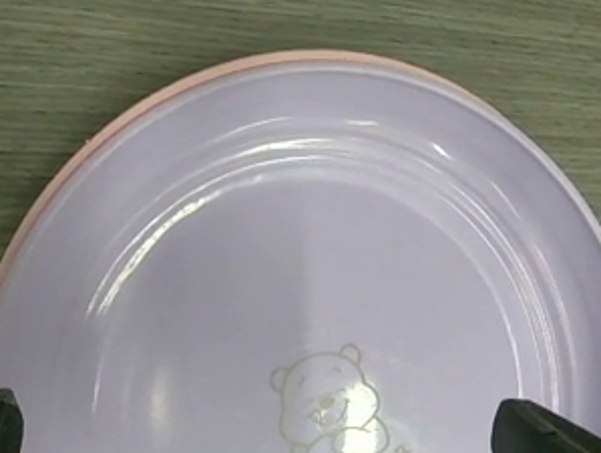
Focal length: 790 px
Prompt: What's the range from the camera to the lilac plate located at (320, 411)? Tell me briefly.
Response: The camera is 0.239 m from the lilac plate located at (320, 411).

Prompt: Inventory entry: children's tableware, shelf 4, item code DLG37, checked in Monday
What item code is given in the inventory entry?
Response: DLG37

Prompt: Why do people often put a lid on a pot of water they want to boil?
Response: A lid keeps heat in, so the water boils sooner.

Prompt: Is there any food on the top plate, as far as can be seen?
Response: No, the part of the plate in view is empty.

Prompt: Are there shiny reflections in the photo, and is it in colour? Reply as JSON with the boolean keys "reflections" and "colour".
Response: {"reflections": true, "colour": true}

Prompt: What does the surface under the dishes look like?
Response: It is a greenish-grey surface with a streaky, wood-like grain.

